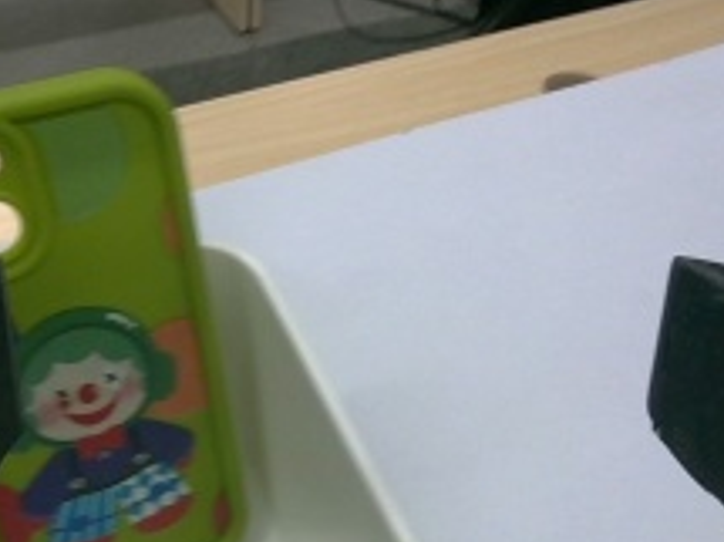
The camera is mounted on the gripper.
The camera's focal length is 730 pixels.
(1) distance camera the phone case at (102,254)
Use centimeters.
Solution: 17.4
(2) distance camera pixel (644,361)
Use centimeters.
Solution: 31.9
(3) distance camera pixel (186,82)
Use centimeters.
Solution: 160.0
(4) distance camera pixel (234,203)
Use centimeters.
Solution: 35.3
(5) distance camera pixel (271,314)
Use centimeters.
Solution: 19.0
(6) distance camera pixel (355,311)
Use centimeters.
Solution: 31.7
